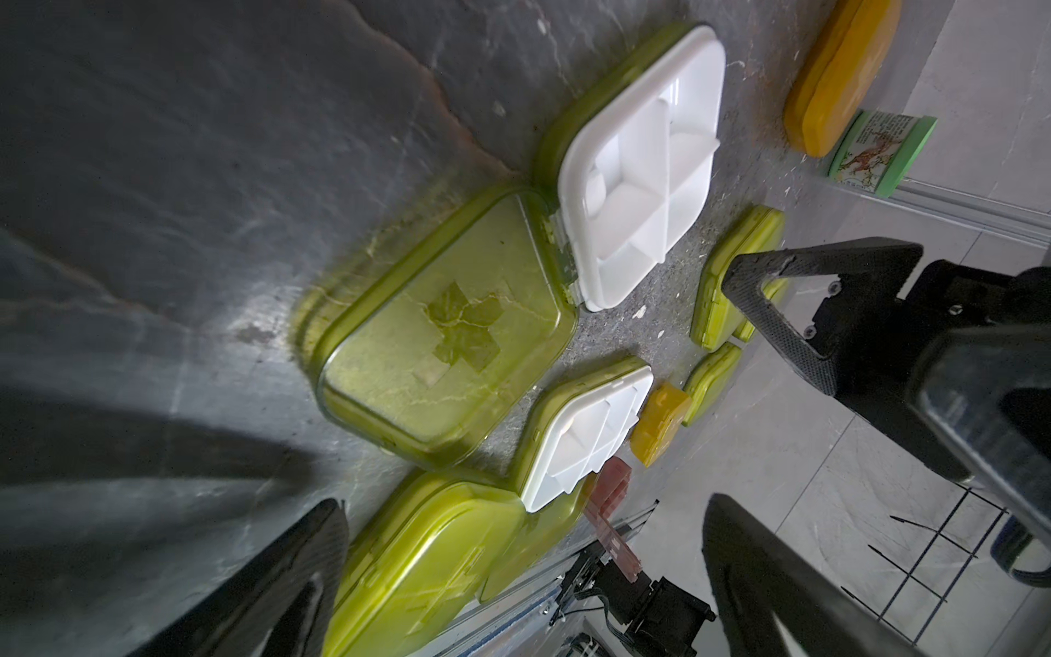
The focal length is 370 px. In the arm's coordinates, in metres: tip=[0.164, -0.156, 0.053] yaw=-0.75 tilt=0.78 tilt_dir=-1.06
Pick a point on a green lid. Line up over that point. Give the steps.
Green lid: at (449, 335)
Where the gripper would land: (440, 424)
Gap right in the image ≈ 0.007 m
Gap up in the image ≈ 0.030 m
Image right, in the arm's axes = (cos(yaw), sin(yaw)) = (cos(-0.75), sin(-0.75)) = (0.732, -0.682)
Image up, in the arm's axes = (-sin(yaw), cos(yaw)) = (0.682, 0.732)
Move = gap right × image right + gap up × image up = 0.007 × (0.732, -0.682) + 0.030 × (0.682, 0.732) = (0.026, 0.017) m
New position = tip + move = (0.164, -0.156) + (0.026, 0.017) = (0.190, -0.139) m
Length of the move = √(0.026² + 0.017²) = 0.031 m
Lined up before moving (within 0.02 m)? 0.031 ≥ 0.02, so no
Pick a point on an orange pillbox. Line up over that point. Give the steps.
Orange pillbox: at (836, 74)
Where the gripper would land: (440, 424)
Gap right in the image ≈ 0.237 m
Gap up in the image ≈ 0.069 m
Image right, in the arm's axes = (cos(yaw), sin(yaw)) = (cos(-0.75), sin(-0.75)) = (0.732, -0.682)
Image up, in the arm's axes = (-sin(yaw), cos(yaw)) = (0.682, 0.732)
Move = gap right × image right + gap up × image up = 0.237 × (0.732, -0.682) + 0.069 × (0.682, 0.732) = (0.221, -0.111) m
New position = tip + move = (0.164, -0.156) + (0.221, -0.111) = (0.385, -0.267) m
Length of the move = √(0.221² + (-0.111)²) = 0.247 m
Lined up before moving (within 0.02 m)? 0.247 ≥ 0.02, so no
